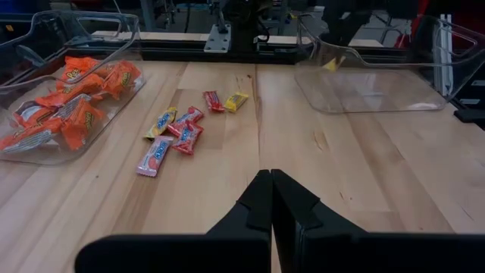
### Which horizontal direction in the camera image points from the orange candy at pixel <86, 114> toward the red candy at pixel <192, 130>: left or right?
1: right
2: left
1

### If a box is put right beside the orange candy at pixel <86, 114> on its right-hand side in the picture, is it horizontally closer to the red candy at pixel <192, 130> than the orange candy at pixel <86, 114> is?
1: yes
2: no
1

